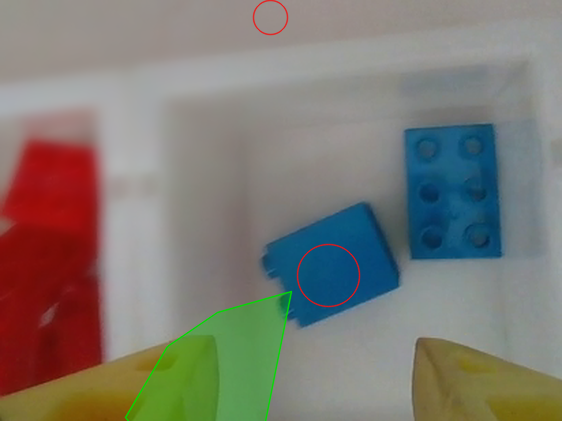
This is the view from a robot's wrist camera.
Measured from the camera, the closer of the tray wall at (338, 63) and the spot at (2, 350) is the tray wall at (338, 63).
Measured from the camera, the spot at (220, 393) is 17.8 cm away.
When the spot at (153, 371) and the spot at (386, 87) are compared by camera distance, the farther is the spot at (386, 87).
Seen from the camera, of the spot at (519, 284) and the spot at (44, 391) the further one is the spot at (519, 284).
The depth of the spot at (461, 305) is 20.5 cm.
